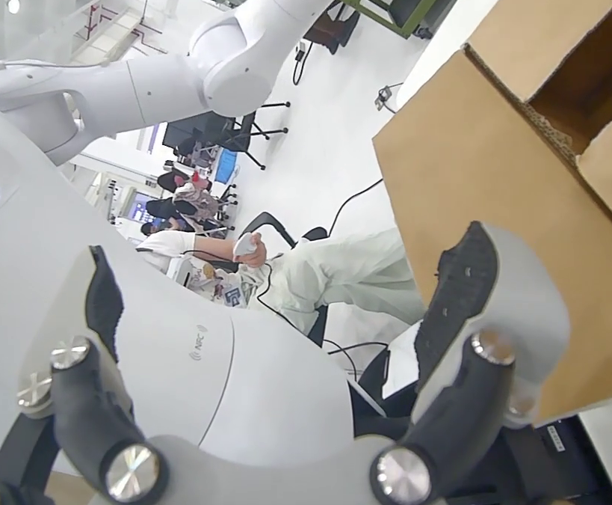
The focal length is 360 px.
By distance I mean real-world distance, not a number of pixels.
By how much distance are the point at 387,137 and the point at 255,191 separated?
362.7 cm

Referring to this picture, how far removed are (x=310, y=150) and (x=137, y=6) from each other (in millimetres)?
4461

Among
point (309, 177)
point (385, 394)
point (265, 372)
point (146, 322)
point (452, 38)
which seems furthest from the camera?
point (309, 177)

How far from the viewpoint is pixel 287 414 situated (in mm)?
373

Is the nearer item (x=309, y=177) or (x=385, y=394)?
(x=385, y=394)

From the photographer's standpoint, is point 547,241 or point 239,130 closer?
point 547,241

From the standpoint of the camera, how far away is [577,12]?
0.716 ft

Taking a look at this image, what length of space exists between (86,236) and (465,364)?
33.8 cm

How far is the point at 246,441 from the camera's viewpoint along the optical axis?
339 mm

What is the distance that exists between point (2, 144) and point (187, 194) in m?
4.032

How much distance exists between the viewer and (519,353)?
0.079 metres

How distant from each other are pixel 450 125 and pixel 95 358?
31.0 centimetres

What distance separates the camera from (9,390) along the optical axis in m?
0.231

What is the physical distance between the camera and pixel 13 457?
0.067m

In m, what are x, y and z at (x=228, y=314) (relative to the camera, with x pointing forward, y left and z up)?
(0.424, 0.096, -0.076)

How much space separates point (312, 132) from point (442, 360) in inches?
117.78

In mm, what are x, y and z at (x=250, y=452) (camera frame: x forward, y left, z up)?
(338, 54, -189)

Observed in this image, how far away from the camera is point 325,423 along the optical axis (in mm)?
404

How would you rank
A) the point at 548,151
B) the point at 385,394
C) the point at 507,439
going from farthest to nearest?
the point at 385,394 → the point at 548,151 → the point at 507,439

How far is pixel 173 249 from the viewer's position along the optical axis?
1.083 metres

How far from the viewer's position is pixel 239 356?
381 millimetres

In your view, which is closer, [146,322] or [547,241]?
[547,241]

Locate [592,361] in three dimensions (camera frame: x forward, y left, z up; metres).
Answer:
(0.174, -0.138, -0.053)
